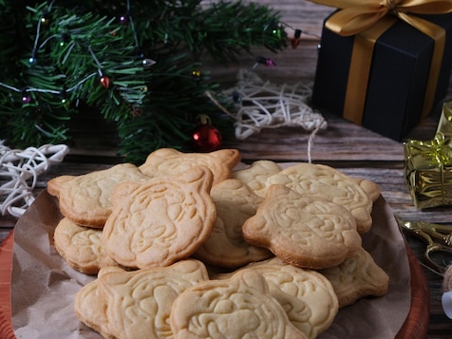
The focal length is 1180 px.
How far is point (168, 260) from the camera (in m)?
0.61
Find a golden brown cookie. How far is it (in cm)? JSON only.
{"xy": [235, 331], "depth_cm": 57.2}
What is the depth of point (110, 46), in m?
0.75
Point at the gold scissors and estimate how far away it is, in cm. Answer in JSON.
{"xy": [444, 243], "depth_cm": 70.2}
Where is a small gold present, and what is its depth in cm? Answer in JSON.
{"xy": [435, 172], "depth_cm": 73.9}
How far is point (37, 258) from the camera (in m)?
0.65
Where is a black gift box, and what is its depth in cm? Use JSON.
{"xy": [387, 75], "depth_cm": 79.5}
